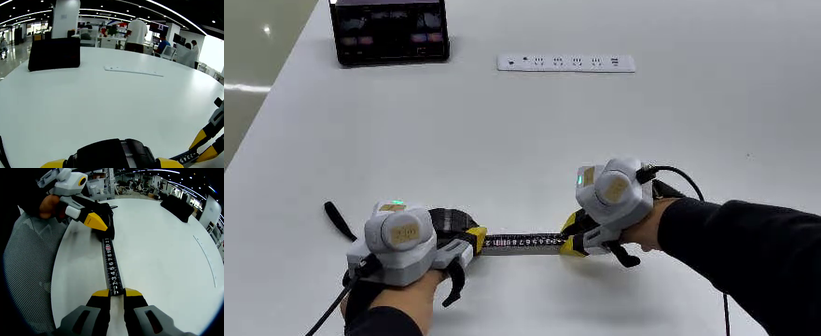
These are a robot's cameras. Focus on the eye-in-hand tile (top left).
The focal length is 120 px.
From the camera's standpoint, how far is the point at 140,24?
2449mm

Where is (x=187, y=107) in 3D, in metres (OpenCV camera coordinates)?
(0.245, 0.068, 0.310)

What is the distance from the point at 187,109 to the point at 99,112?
0.885 ft

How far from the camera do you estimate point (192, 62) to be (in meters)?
1.663

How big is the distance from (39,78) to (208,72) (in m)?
5.661

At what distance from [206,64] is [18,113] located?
5.922 meters

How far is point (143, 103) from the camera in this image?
0.964ft

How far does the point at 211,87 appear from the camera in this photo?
65.9 cm

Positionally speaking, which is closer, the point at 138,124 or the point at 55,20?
the point at 138,124

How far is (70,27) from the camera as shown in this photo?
14.424 ft

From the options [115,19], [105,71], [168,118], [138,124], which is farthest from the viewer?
[115,19]

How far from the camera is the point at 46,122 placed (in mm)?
187

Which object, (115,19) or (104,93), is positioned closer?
(104,93)

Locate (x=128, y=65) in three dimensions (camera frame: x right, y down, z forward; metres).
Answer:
(0.083, -0.092, 0.580)

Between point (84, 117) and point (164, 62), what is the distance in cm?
89.7

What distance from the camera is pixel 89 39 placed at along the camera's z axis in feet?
9.231

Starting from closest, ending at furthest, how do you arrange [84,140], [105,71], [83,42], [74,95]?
1. [84,140]
2. [74,95]
3. [105,71]
4. [83,42]

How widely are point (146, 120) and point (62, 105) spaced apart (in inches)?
7.38

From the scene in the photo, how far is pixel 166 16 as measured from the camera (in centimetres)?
423.2

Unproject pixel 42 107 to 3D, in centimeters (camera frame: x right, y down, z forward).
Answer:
(-15.4, 4.6, 21.9)

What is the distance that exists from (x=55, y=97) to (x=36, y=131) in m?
0.111

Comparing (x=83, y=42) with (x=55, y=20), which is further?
(x=55, y=20)

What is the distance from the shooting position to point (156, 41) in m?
3.245
